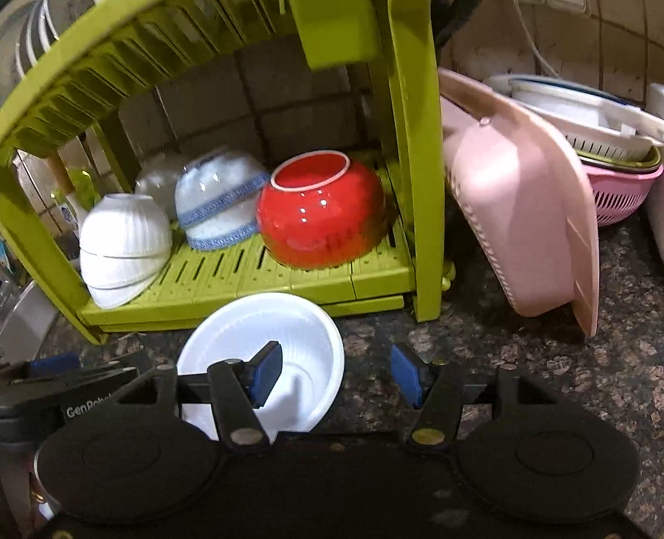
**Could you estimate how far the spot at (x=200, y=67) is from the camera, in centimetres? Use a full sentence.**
The camera sees the spot at (x=200, y=67) at a depth of 35.6 centimetres.

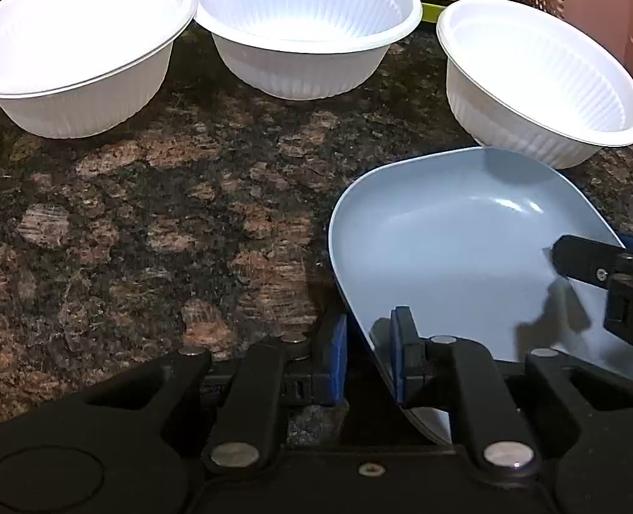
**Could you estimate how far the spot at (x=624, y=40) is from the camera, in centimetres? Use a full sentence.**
The camera sees the spot at (x=624, y=40) at a depth of 27.5 centimetres.

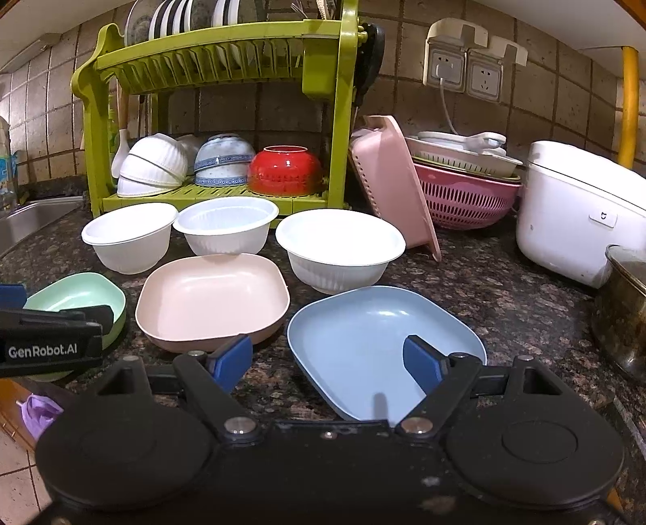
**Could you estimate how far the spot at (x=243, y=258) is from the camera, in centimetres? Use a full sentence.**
The camera sees the spot at (x=243, y=258) at a depth of 32.1 centimetres.

